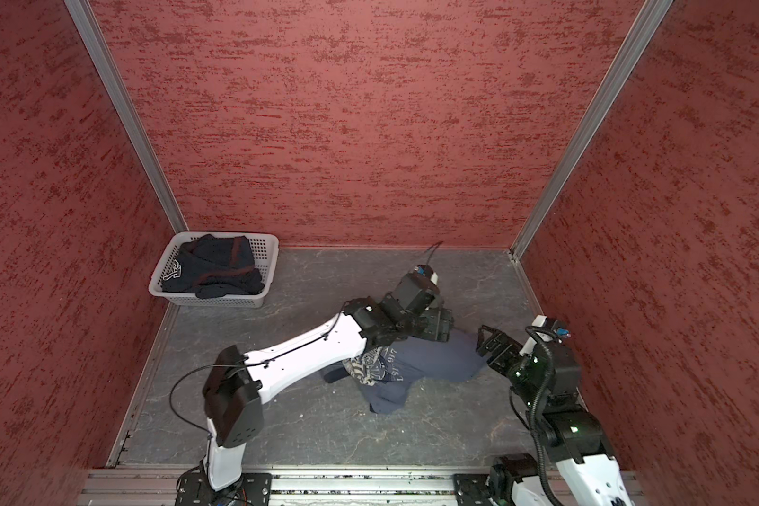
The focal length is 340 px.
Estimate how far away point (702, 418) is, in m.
0.637
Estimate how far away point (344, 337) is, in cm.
52.3
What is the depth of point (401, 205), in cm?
112.5
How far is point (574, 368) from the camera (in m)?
0.521
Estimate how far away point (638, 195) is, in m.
0.780
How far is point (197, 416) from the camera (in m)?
0.861
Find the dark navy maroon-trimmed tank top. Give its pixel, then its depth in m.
(209, 267), 1.075 m
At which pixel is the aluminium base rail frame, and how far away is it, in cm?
(412, 494), 76.8 cm
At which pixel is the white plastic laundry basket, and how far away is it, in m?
(209, 268), 1.070 m
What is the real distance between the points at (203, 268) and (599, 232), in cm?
111.7
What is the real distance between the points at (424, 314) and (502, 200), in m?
0.658
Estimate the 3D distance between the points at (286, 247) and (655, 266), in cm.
102.1
